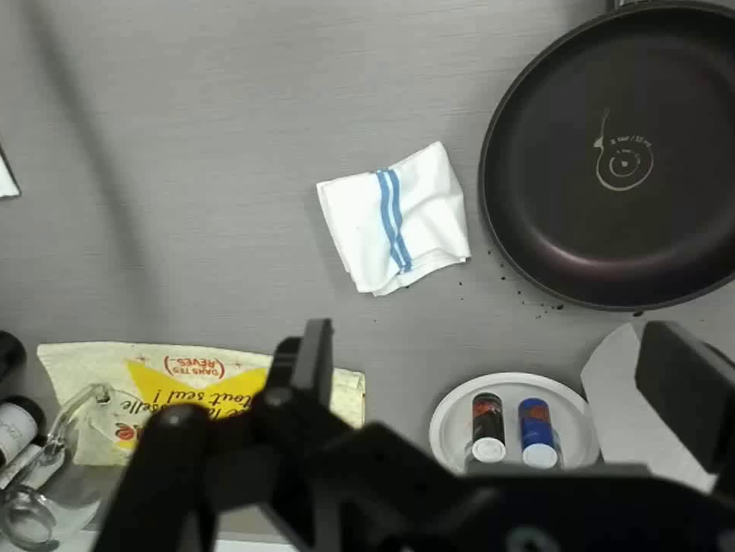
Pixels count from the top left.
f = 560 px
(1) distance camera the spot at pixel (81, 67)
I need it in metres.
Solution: The camera is 0.689 metres from the spot at pixel (81, 67).
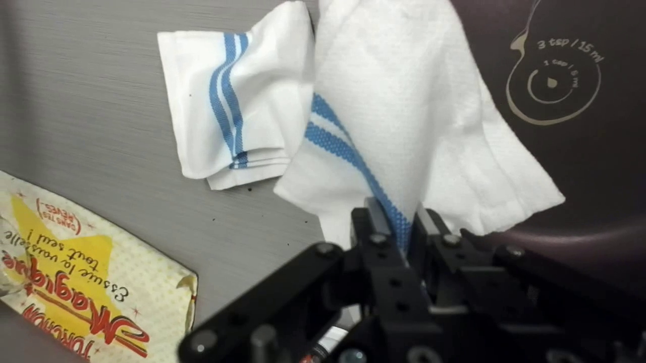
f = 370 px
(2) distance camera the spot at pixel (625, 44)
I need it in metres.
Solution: The camera is 0.249 metres from the spot at pixel (625, 44).
